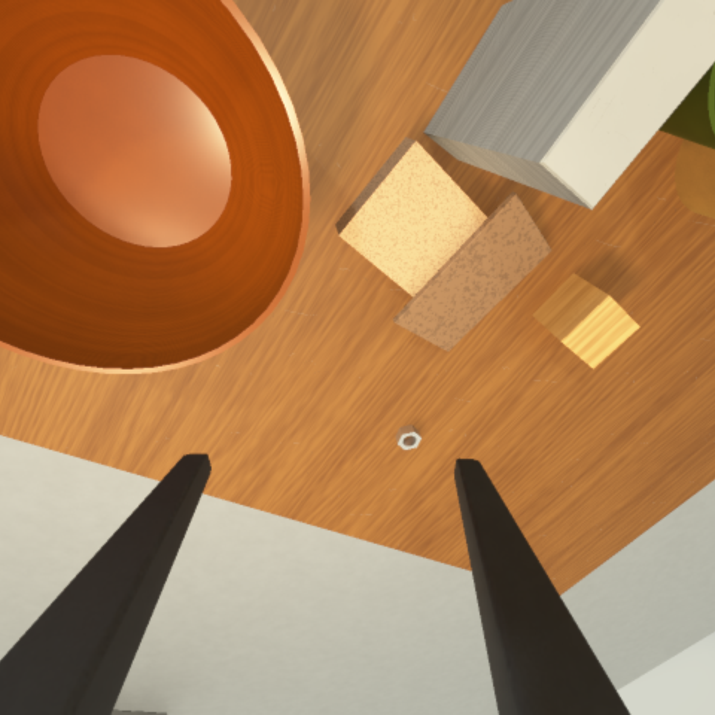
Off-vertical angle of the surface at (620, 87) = 90 degrees
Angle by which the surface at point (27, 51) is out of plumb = 39 degrees
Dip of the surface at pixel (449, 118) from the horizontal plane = 90 degrees
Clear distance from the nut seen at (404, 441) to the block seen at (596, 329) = 5.5 inches
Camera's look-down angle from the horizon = 58 degrees
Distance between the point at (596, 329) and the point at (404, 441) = 7.2 inches
